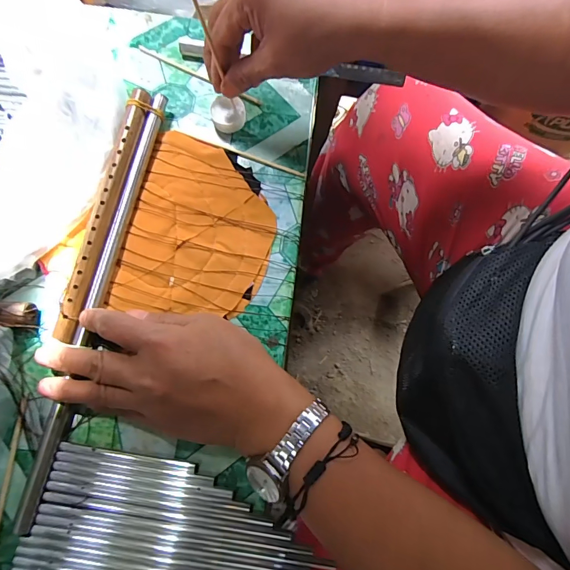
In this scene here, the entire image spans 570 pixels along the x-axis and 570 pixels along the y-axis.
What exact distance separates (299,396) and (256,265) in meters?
0.110

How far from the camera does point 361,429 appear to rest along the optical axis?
832 millimetres

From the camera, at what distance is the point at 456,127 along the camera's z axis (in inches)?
15.50

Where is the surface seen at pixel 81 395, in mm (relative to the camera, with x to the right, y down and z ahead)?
(-140, 76, 264)

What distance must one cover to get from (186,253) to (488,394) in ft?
0.844

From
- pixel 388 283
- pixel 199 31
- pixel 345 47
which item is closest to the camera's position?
pixel 345 47

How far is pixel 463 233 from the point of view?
15.56 inches

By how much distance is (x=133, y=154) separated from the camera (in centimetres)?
31.3

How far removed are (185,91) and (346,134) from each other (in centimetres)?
21.1

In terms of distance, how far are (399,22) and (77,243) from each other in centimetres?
28.8

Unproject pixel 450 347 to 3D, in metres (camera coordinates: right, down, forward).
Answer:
(0.130, 0.049, 0.292)

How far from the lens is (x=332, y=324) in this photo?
0.899m

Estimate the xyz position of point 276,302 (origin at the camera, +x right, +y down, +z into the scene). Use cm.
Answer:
(-0.6, 1.4, 30.3)

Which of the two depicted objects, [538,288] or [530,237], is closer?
[538,288]

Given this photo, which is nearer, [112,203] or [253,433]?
[253,433]

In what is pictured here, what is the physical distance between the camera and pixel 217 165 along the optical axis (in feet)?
1.068

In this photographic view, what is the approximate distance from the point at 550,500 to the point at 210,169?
346mm

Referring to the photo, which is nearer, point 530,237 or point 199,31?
point 530,237

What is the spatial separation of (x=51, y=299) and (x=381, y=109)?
1.241 ft

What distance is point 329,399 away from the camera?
85.3 centimetres

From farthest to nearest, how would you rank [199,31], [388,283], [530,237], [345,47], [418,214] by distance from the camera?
[388,283] → [418,214] → [199,31] → [530,237] → [345,47]

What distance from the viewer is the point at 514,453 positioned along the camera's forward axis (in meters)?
0.275

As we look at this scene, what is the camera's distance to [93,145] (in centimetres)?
31.3
